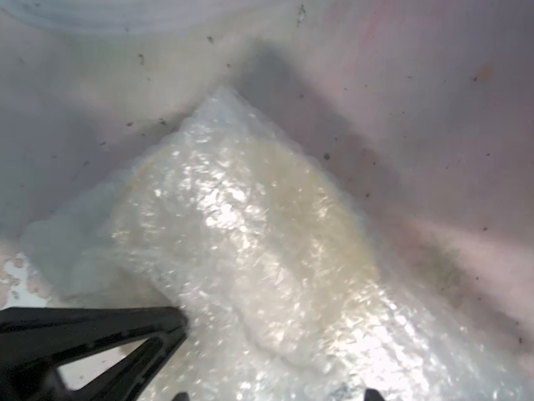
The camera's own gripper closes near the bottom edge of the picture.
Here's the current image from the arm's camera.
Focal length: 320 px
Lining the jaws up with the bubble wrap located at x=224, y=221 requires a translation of 0.020 meters to the left and 0.017 meters up.
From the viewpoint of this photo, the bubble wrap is 0.153 meters away.
